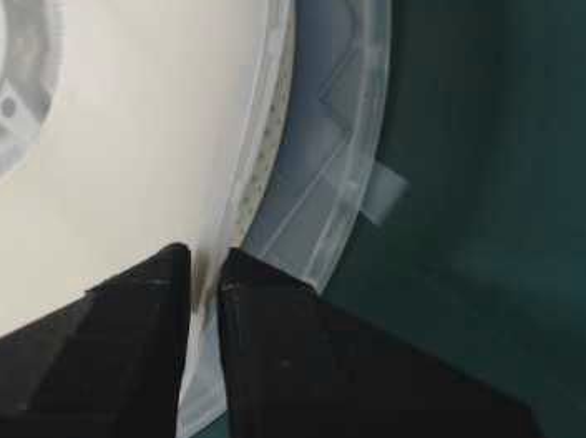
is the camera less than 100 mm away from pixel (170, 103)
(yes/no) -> no
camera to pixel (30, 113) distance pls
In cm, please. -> 20.1 cm
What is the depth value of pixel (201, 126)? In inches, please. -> 7.1 in
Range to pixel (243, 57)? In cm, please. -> 17.4 cm
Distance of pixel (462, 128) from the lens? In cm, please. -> 16.3 cm
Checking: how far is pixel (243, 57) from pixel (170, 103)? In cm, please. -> 1.6 cm
